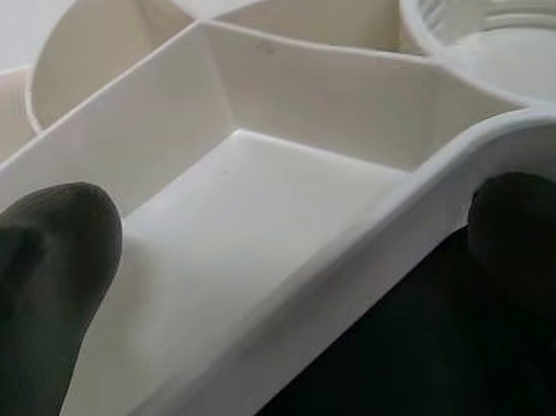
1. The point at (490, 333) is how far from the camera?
It's about 10.3 cm away.
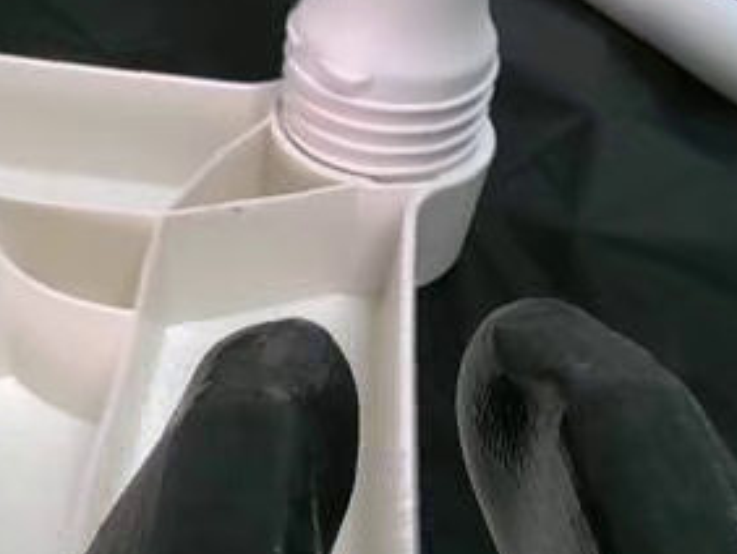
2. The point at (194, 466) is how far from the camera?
It's about 7.0 cm away.
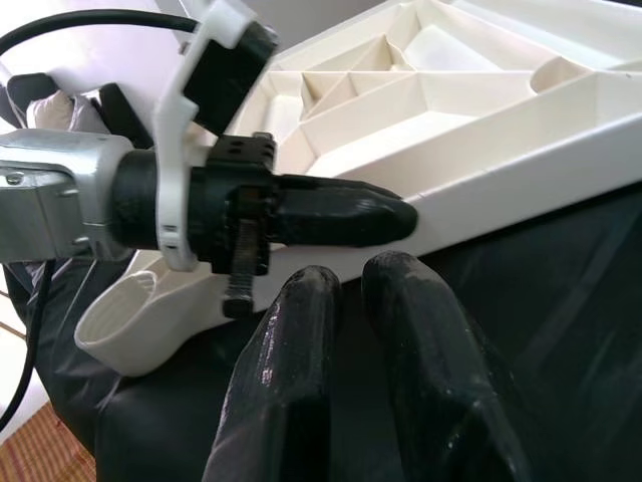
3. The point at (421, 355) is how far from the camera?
It's about 6.2 cm away.
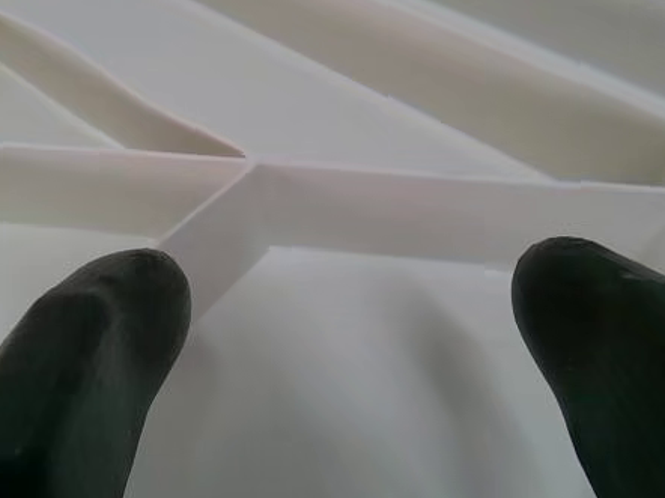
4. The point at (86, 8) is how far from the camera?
It's about 20.1 cm away.
